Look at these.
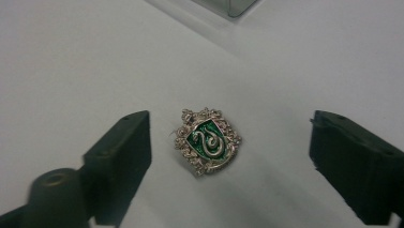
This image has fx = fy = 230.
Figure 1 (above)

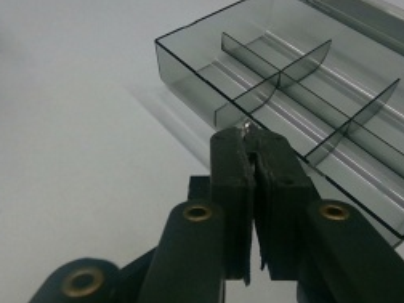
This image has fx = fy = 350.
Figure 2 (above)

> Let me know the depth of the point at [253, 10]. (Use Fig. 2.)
The point at [253, 10] sits about 27.2 centimetres away.
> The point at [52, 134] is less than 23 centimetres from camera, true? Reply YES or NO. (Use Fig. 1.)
YES
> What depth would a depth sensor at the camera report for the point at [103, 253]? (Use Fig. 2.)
Somewhere near 18.7 centimetres.
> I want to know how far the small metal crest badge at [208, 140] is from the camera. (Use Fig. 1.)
About 13.1 centimetres.
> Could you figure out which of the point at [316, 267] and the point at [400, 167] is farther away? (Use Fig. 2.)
Looks like the point at [400, 167].
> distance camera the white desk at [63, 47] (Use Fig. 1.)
I'd estimate 19.4 centimetres.
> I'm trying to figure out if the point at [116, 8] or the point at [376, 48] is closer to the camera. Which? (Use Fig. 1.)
Looks like the point at [376, 48].
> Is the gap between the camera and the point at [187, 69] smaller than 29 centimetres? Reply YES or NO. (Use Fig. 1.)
YES
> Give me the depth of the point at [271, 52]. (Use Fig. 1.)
16.3 centimetres, roughly.
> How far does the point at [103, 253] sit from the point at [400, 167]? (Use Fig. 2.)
Around 18.0 centimetres, point to point.
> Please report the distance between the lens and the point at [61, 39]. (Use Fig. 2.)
Roughly 30.1 centimetres.
